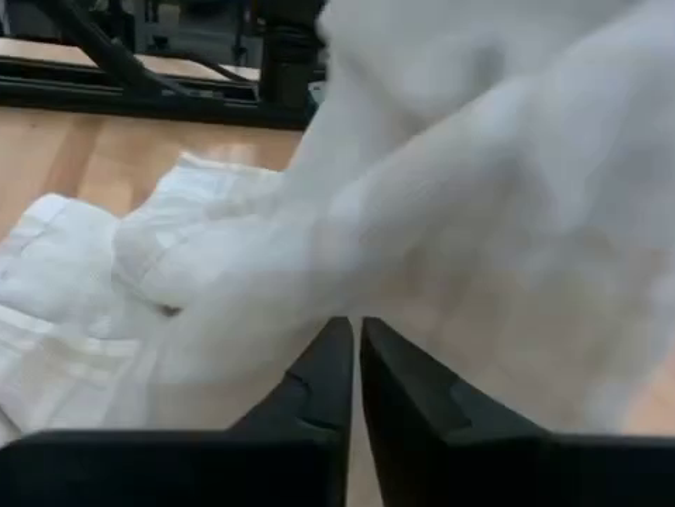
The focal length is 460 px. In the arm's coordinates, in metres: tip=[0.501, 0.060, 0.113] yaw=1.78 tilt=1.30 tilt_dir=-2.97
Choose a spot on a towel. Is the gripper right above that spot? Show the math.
Towel: pixel (468, 211)
Where the gripper would land: below the image
Error right in the image ≈ 0.022 m
Error up in the image ≈ 0.018 m
Image right, in the arm's axes = (cos(yaw), sin(yaw)) = (cos(1.78), sin(1.78)) = (-0.208, 0.978)
Image up, in the arm's axes = (-sin(yaw), cos(yaw)) = (-0.978, -0.208)
Move = error right * image right + error up * image up = 0.022 * (-0.208, 0.978) + 0.018 * (-0.978, -0.208) = (-0.022, 0.018) m
Goal = tip + move = (0.501, 0.060) + (-0.022, 0.018) = (0.479, 0.078) m
Length of the move = sqrt((-0.022)^2 + 0.018^2) = 0.028 m
Lined up (within 0.02 m)? 0.028 >= 0.02, so no
